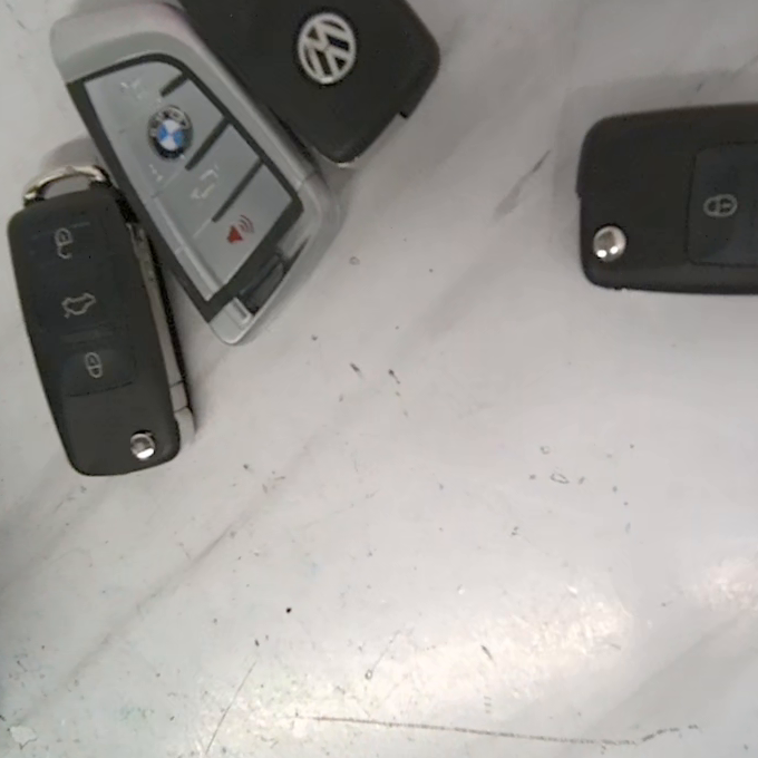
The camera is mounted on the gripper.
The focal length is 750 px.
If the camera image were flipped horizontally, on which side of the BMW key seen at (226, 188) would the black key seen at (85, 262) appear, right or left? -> Right.
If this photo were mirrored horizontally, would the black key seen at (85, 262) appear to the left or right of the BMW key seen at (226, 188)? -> Right.
